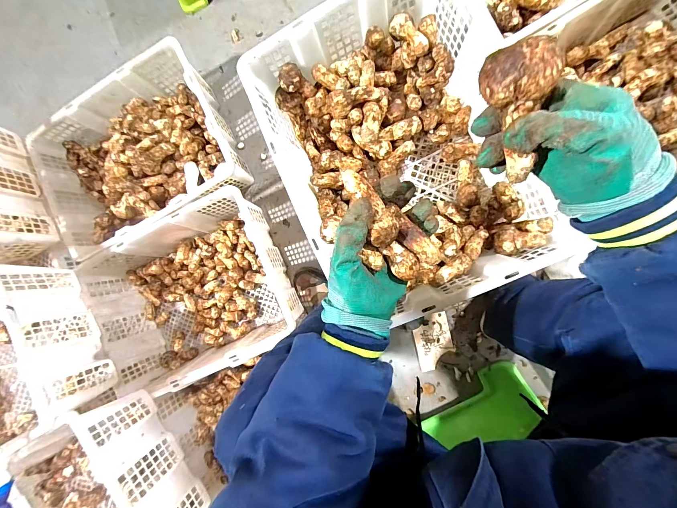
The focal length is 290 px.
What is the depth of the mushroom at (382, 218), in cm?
27.8
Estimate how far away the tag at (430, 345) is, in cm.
72.5
